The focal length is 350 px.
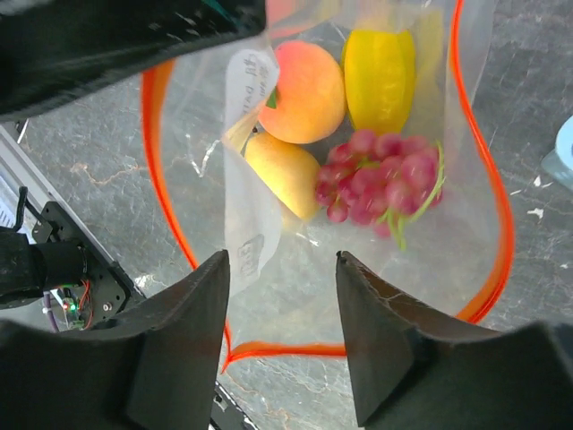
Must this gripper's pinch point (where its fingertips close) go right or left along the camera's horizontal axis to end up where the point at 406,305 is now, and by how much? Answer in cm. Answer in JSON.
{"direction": "right", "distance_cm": 3.2}

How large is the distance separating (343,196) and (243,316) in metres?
0.20

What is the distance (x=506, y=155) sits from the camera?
28.9cm

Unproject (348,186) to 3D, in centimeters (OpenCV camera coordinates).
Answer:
(4.7, -2.2, 26.6)

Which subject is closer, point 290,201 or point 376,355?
point 376,355

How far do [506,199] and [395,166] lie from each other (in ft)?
0.39

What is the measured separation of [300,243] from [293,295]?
0.182 ft

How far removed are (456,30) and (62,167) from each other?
1.725ft

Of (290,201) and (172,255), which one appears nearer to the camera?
(290,201)

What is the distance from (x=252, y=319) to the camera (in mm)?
387

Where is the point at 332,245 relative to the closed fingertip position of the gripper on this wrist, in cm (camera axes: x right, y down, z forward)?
(4.8, 1.2, 20.0)

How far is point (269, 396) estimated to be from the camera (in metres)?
0.38

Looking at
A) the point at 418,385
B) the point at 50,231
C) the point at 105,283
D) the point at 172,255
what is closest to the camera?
the point at 418,385

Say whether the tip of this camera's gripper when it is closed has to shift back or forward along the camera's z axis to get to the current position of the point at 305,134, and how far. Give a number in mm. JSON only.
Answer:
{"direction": "forward", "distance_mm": 120}

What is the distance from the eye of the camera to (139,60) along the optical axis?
97 mm

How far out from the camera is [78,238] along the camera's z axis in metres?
0.48

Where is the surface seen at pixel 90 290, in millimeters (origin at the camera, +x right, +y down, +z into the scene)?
(-267, 102, 473)

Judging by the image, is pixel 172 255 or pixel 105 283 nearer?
pixel 172 255

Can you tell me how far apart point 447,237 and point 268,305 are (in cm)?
19.3

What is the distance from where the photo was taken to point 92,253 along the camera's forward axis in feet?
1.54

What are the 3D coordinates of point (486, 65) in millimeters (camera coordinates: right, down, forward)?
(170, -127, 293)

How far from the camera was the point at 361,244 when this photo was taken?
0.34m

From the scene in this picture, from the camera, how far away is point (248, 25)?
10.2 cm

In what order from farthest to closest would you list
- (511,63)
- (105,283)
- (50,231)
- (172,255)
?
(50,231) → (105,283) → (172,255) → (511,63)

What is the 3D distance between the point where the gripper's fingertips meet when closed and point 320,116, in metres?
0.15

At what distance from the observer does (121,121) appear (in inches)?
17.99
